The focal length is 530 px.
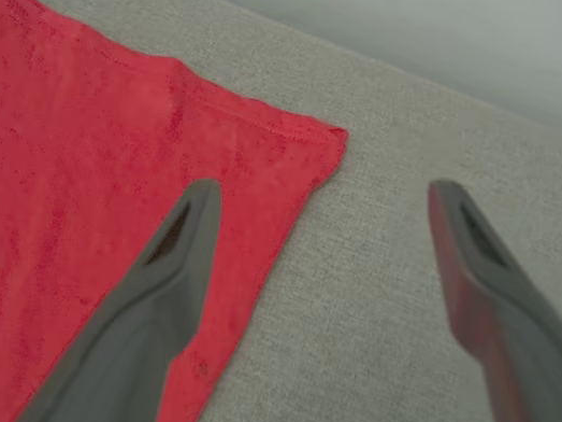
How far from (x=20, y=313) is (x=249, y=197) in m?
0.129

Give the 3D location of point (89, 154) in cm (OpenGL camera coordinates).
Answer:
(-11.0, 3.3, -30.8)

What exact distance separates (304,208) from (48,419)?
245 millimetres

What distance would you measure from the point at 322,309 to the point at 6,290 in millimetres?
160

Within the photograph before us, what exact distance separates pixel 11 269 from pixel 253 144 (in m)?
0.146

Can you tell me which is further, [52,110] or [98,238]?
[52,110]

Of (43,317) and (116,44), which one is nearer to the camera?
(43,317)

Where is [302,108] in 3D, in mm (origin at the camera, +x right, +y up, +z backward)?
(14, 68, -339)

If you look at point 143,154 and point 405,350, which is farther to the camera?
point 143,154

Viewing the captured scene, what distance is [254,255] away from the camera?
289 mm

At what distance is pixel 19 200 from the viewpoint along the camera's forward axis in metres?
0.294

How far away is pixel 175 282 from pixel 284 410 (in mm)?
195

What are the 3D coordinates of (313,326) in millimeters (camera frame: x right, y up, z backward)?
(17, -59, -279)

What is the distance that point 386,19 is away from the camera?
523 millimetres

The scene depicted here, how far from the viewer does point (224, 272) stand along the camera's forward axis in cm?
28.4

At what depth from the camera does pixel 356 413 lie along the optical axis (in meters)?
0.265

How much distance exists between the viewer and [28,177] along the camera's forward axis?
0.983 feet

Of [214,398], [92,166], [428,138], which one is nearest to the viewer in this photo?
[214,398]

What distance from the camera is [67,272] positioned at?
0.918 ft

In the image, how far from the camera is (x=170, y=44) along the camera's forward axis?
1.160 ft

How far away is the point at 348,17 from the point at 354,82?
22.2cm

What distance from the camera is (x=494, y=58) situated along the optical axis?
513 millimetres

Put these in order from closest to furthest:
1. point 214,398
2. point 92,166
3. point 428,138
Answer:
point 214,398 → point 92,166 → point 428,138
